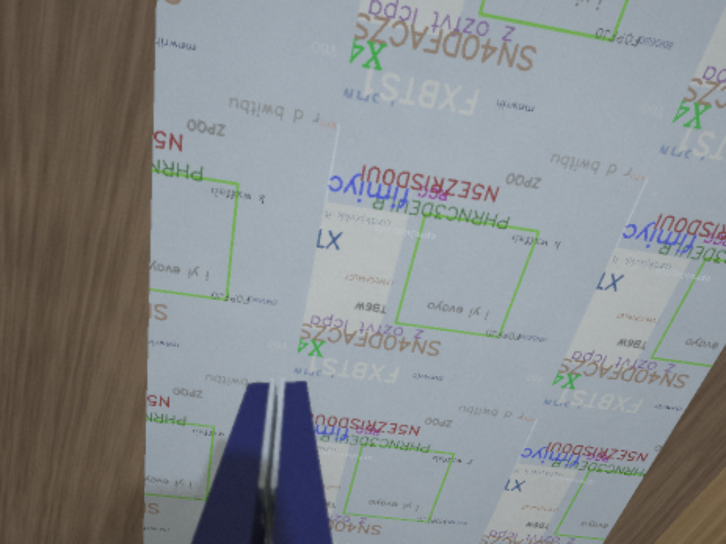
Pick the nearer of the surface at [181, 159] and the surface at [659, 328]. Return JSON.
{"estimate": "surface at [181, 159]"}

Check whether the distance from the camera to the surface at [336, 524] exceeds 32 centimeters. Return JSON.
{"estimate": false}

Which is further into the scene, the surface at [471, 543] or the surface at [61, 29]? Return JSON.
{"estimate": "surface at [471, 543]"}

